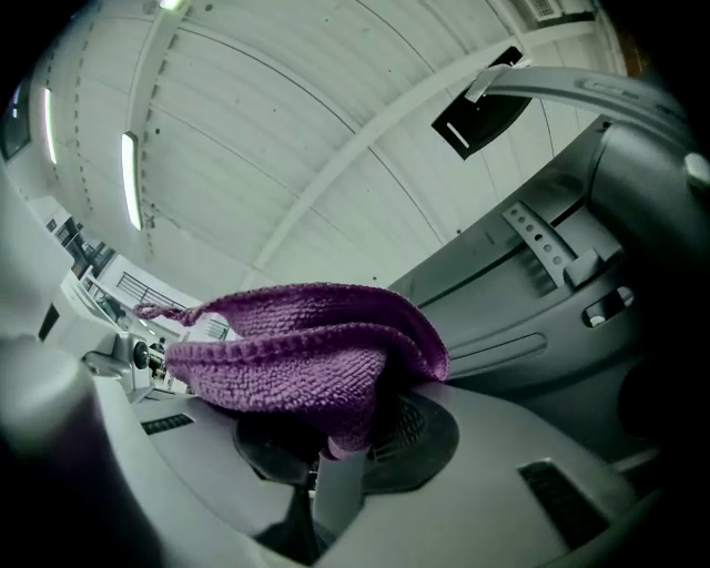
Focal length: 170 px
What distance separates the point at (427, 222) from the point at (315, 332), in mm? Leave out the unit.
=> 1761
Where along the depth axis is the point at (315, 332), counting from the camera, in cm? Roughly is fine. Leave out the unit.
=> 7
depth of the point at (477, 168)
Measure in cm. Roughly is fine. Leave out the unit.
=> 104
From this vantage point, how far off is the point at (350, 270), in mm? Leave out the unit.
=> 2106
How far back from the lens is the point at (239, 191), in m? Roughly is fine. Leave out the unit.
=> 1.30
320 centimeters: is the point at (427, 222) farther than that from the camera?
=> No.
